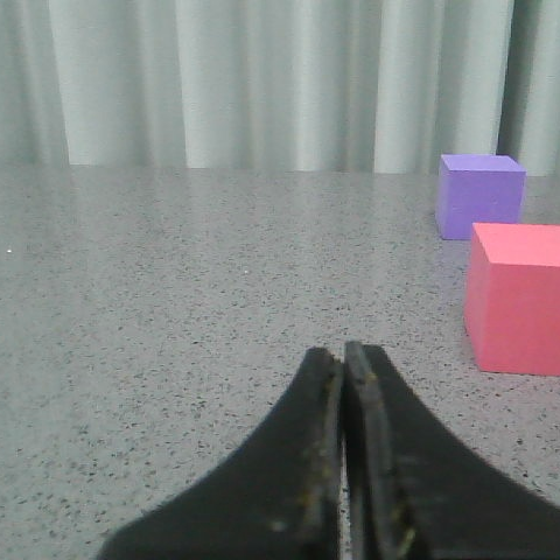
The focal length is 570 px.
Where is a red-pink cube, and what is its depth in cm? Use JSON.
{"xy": [541, 285], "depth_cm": 27.1}
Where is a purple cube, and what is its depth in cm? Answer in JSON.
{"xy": [482, 187], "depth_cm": 45.3}
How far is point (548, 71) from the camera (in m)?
0.652
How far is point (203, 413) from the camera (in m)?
0.255
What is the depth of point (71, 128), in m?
0.677
